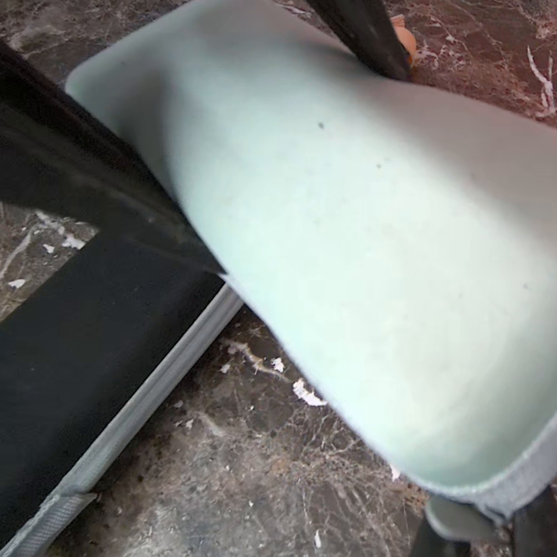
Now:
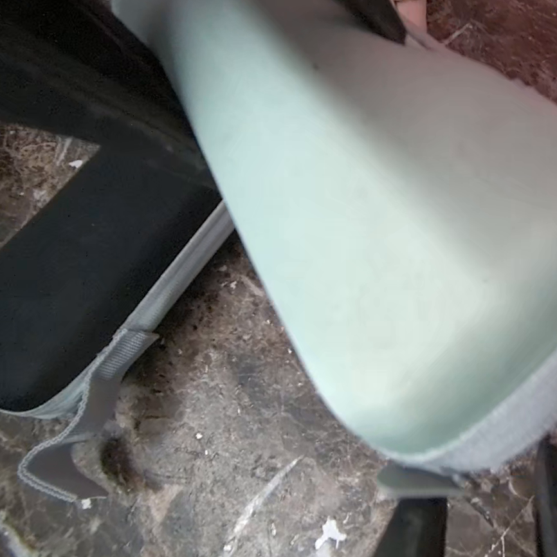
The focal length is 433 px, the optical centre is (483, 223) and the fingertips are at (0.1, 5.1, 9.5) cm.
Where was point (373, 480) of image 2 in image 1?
out of view
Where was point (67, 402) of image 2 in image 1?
out of view
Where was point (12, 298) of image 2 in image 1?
out of view
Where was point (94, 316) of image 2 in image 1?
[21, 480]
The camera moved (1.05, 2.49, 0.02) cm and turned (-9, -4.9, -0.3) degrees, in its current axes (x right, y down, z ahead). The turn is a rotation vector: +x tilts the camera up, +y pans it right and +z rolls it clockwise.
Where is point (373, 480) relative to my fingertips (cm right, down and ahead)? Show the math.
Same point in image 1: out of view, so can't triangulate
Estimated depth ~ 19.6 cm
Right of the camera ~ -5.0 cm
Down from the camera ~ 10.8 cm
Offset = (right, down, depth) - fingertips = (-5.0, 10.8, 19.6) - (0.1, 5.1, 9.5) = (-5.1, 5.7, 10.1) cm
Between the fingers? no
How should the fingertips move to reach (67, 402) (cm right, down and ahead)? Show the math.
Same point in image 1: out of view, so can't triangulate
Estimated depth ~ 18.8 cm
Right of the camera ~ -18.1 cm
Down from the camera ~ 7.3 cm
Offset = (right, down, depth) - fingertips = (-18.1, 7.3, 18.8) - (0.1, 5.1, 9.5) = (-18.2, 2.2, 9.3) cm
Between the fingers? no
